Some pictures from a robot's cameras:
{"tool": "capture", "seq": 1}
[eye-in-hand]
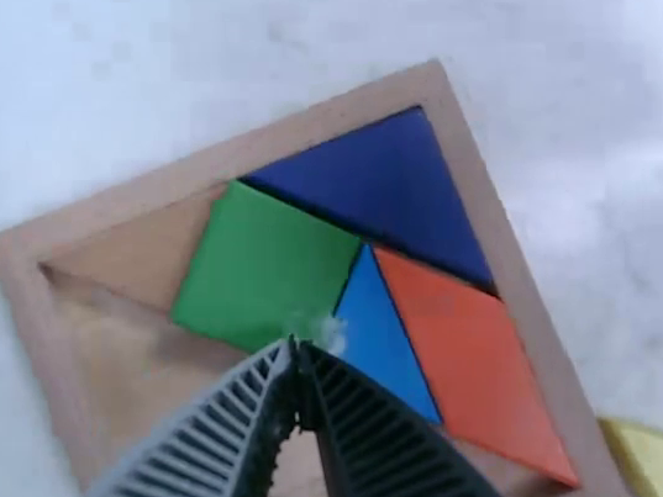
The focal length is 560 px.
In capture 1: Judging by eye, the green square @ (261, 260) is 14 cm from the camera.
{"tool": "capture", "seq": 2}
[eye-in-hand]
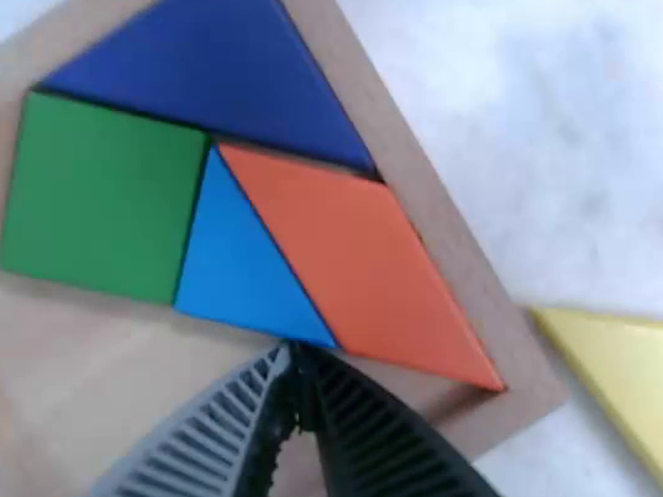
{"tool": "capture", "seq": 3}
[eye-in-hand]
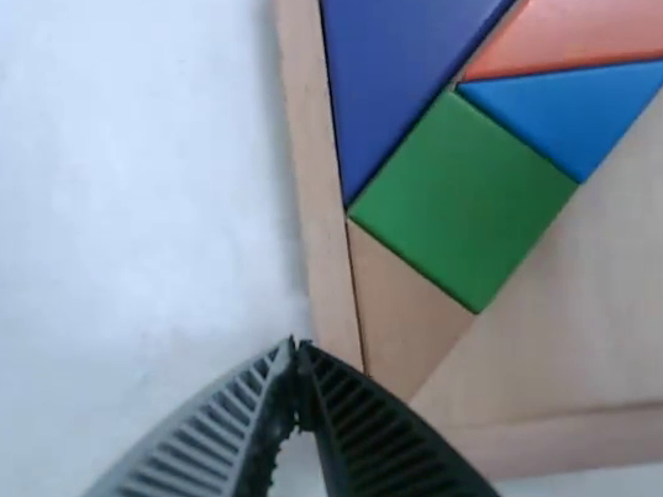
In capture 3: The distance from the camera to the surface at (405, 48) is 13 cm.
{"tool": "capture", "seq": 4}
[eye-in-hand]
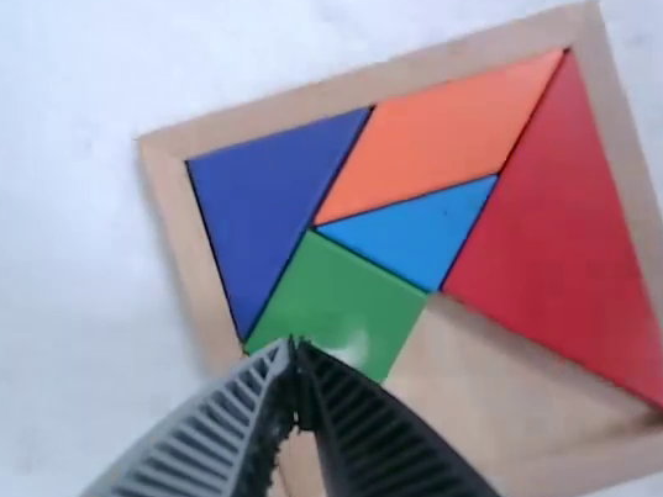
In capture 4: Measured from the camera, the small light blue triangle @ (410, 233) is 14 cm away.
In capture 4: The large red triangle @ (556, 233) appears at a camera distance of 15 cm.
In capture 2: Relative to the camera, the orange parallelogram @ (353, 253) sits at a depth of 12 cm.
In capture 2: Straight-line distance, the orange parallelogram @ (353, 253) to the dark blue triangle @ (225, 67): 5 cm.
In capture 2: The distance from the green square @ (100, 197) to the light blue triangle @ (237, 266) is 3 cm.
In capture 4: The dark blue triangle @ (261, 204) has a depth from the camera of 15 cm.
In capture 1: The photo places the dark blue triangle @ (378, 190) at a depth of 14 cm.
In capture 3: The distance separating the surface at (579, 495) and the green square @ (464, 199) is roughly 7 cm.
